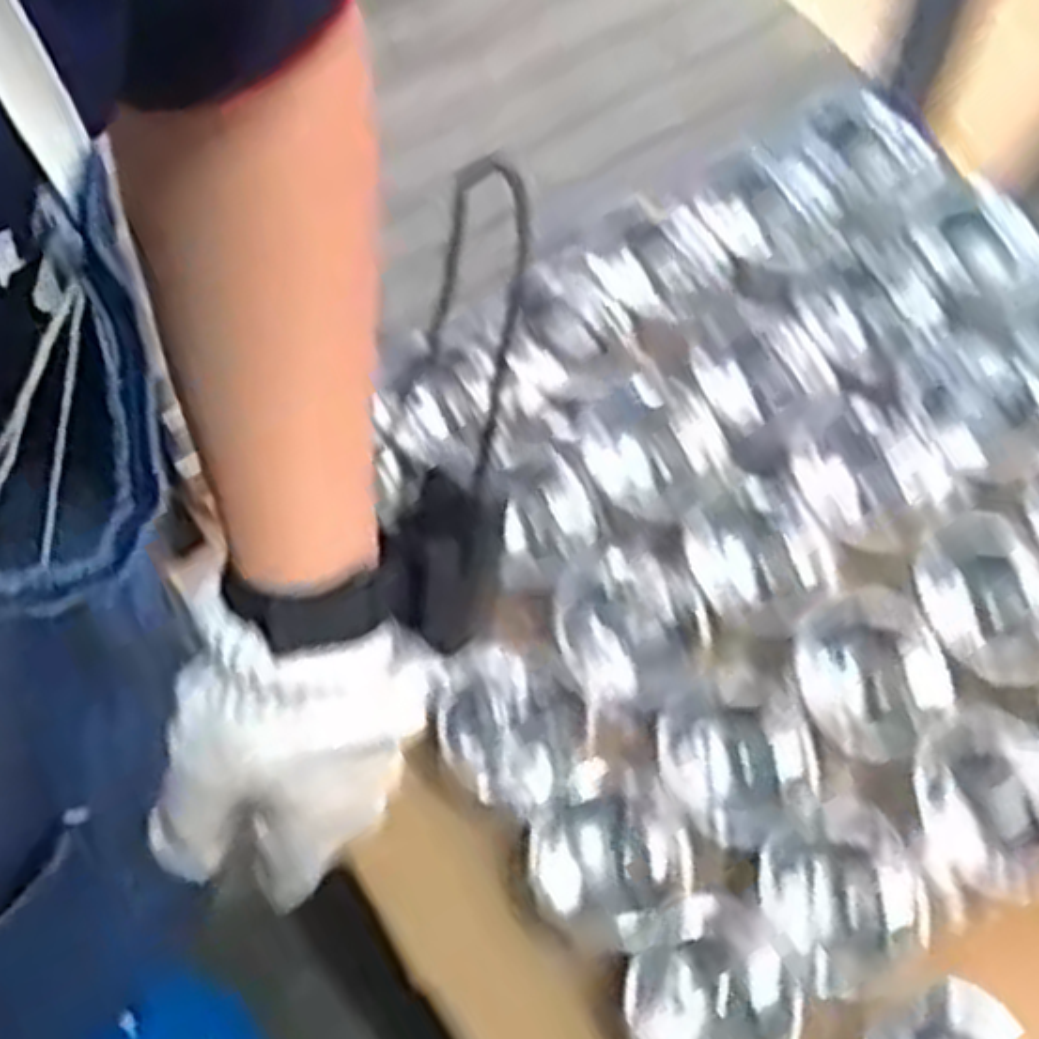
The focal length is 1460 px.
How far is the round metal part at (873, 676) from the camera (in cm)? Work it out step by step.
Edges: (826, 601), (912, 755)
Actual size ≈ 11.0 cm
Size in pixels = sqrt((912 - 826)^2 + (755 - 601)^2) = 176 px
Depth = focal length * actual size / size in pixels = 1460 * 11.0 / 176 = 91.2 cm
